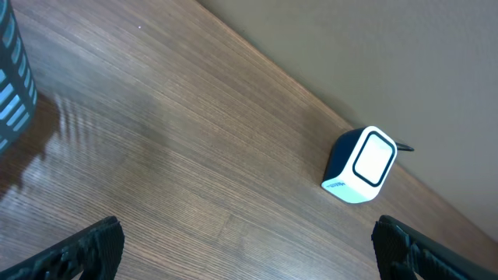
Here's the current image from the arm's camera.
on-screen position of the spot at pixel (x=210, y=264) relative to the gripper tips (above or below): below
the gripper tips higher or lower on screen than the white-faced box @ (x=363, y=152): lower
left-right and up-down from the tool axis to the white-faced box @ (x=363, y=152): right: 19.4 cm, then down: 13.4 cm
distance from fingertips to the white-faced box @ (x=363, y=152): 38.4 cm
